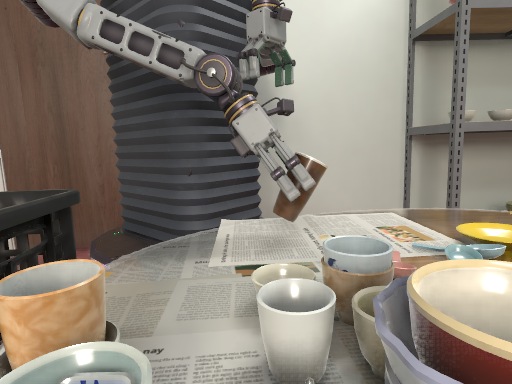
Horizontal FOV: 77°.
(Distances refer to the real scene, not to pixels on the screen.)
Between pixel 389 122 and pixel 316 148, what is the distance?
43.1 cm

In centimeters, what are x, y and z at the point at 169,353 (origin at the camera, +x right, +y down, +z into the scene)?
(-7.0, 13.1, 26.0)

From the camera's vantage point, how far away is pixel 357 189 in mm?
1821

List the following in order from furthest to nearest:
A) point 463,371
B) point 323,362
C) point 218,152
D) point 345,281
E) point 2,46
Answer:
point 2,46, point 218,152, point 345,281, point 323,362, point 463,371

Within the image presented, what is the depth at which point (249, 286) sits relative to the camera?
380mm

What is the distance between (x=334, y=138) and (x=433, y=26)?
2.361ft

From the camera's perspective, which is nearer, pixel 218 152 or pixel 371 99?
pixel 218 152

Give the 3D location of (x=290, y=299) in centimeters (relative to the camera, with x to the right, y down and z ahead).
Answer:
(2.8, 8.6, 25.5)

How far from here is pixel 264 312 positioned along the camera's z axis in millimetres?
215

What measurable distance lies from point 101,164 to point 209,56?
1.422 m

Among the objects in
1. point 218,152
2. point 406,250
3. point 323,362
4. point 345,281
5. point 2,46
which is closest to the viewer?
point 323,362

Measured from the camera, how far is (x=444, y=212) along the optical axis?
73.2cm

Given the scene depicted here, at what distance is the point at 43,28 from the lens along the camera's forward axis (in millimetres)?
1623

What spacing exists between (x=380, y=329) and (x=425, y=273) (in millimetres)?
42

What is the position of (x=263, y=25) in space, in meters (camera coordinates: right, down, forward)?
(0.016, -0.356, 0.683)

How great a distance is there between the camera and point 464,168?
1.836m

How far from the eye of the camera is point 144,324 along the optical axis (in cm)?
30.5

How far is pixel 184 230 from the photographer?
80.9cm

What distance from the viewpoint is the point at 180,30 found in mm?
739

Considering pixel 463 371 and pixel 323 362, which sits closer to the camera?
pixel 463 371

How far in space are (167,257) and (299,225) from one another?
0.925 feet

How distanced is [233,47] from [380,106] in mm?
1190
